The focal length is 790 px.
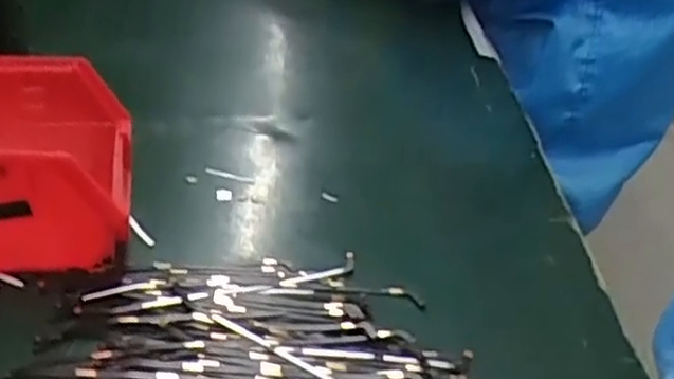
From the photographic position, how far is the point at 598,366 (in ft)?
1.226

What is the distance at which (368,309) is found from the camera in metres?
0.380

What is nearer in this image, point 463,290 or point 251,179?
point 463,290

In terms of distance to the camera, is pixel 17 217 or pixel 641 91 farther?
pixel 641 91

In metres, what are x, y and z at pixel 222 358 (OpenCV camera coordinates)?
(-0.050, 0.074, 0.341)

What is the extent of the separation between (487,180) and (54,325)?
11.51 inches

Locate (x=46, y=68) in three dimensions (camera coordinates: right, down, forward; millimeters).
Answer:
(-156, -65, 416)

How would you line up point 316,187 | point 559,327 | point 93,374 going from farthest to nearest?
point 316,187
point 559,327
point 93,374

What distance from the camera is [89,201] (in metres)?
0.356

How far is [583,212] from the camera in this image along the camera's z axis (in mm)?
923

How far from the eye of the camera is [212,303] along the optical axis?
14.55 inches

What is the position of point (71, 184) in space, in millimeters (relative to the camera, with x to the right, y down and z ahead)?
(-120, -2, 349)

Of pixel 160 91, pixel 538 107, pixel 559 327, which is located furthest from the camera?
pixel 538 107

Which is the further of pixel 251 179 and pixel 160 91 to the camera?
pixel 160 91

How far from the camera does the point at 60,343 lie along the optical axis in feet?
1.110

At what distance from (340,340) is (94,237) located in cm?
12.6

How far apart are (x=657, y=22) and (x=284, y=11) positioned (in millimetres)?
367

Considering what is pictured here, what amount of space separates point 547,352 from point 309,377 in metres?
0.117

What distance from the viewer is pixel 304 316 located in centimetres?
37.3

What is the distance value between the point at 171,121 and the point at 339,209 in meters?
0.151

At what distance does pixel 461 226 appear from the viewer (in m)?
0.464

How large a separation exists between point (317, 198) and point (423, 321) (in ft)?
0.363

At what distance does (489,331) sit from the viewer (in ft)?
1.264
